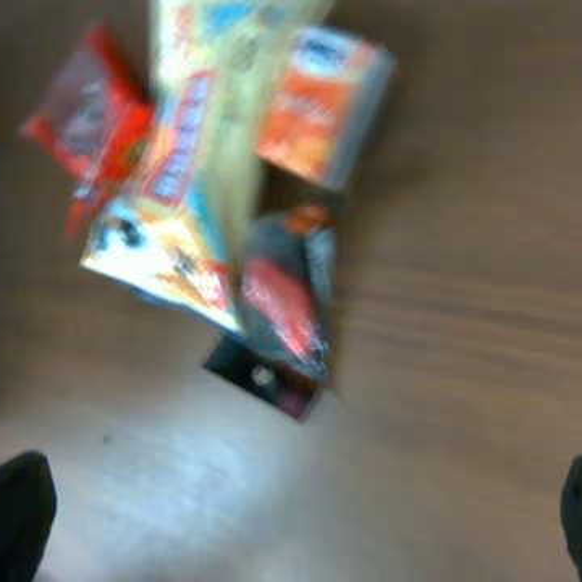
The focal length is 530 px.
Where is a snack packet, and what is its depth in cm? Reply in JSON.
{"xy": [340, 67], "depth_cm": 26.9}
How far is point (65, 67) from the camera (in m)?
0.416
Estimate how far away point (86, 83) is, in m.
0.397
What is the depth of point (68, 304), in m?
0.477
